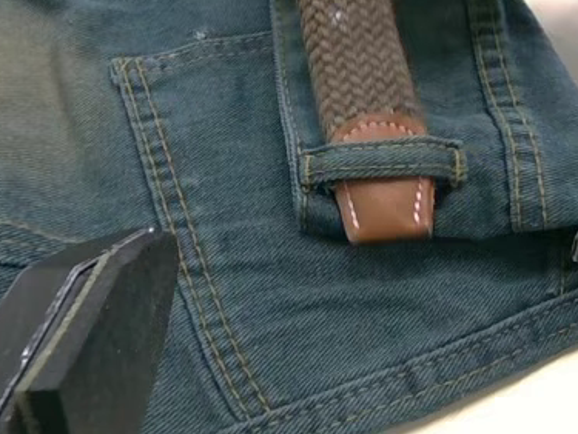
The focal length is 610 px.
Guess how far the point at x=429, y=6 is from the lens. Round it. Estimated at 0.22 meters.
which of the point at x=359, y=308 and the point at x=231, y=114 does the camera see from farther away The point at x=231, y=114, I'd say.
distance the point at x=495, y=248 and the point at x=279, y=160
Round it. Roughly 0.07 meters in a straight line.
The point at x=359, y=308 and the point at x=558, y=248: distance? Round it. Just about 0.07 meters.
